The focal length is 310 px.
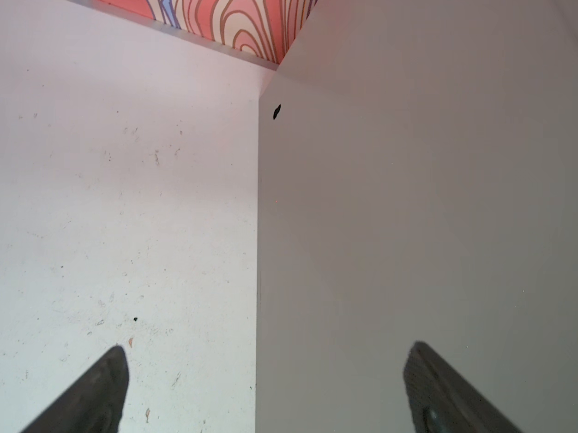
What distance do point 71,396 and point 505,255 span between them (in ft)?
0.551

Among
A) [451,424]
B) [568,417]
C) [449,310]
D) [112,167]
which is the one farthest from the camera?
[112,167]

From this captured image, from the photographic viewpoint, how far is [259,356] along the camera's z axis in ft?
1.182

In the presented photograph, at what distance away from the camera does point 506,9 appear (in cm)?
15.8

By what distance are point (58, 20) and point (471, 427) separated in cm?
54.1

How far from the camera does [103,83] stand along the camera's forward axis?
37.7 centimetres

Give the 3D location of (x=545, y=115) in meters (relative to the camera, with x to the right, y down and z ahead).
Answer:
(0.109, -0.041, 0.139)

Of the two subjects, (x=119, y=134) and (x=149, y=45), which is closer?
(x=119, y=134)

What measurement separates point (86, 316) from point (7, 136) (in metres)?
0.204

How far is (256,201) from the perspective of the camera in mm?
431

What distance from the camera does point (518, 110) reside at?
14.9 centimetres

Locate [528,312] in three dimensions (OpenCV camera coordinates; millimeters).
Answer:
(98, 36, 140)

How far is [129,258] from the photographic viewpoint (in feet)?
1.089

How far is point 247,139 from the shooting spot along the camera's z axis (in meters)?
0.457

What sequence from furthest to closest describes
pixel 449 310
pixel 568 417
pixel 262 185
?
pixel 262 185 > pixel 449 310 > pixel 568 417

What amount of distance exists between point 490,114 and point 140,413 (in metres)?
0.356

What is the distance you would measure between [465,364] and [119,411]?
0.493ft

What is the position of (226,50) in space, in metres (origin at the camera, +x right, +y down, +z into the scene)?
(-0.109, -0.272, 0.512)

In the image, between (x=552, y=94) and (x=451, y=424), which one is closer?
(x=451, y=424)

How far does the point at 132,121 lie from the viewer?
380 millimetres

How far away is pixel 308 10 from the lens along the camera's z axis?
48.7 cm

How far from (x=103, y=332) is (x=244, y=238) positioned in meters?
0.180

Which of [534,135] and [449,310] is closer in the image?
[534,135]
